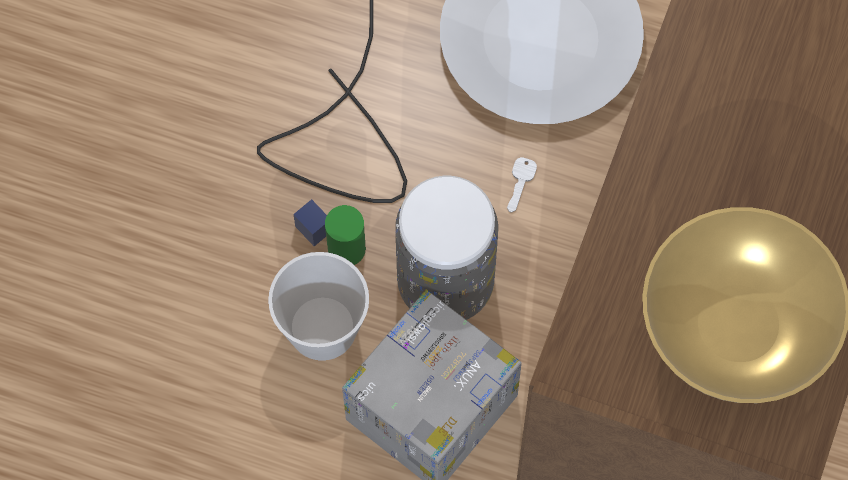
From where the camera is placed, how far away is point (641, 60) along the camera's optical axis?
216.2cm

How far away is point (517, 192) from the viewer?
2115mm

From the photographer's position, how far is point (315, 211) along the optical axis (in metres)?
2.08

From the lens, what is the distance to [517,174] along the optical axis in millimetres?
2120

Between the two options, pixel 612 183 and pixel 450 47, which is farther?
pixel 450 47

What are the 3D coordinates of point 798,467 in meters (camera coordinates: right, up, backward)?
(0.273, -0.166, -1.742)

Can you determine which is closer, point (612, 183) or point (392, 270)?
point (612, 183)

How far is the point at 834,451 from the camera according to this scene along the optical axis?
2.04 m

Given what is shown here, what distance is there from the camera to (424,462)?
1.97 metres

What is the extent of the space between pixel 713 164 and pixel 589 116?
1.086 feet

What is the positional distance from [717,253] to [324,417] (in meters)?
0.43

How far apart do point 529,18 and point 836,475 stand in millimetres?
497

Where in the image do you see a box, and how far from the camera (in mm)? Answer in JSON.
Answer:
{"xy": [431, 389], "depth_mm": 1952}

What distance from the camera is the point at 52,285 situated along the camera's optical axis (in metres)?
2.09

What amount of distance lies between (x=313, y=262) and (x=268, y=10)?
0.920ft

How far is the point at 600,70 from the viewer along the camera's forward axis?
2.15m

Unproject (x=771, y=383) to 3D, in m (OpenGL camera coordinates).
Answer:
(0.254, -0.105, -1.746)
